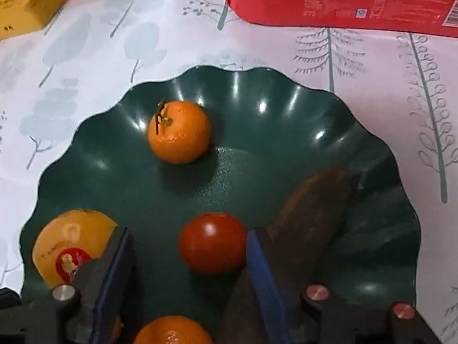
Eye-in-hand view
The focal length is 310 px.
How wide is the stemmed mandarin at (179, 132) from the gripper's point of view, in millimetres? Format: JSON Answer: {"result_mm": 40}
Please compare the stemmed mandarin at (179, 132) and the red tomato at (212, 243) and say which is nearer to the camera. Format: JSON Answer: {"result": "red tomato"}
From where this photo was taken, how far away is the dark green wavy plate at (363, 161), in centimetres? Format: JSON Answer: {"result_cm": 15.4}
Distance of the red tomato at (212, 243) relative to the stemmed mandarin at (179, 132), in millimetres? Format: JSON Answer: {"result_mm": 68}
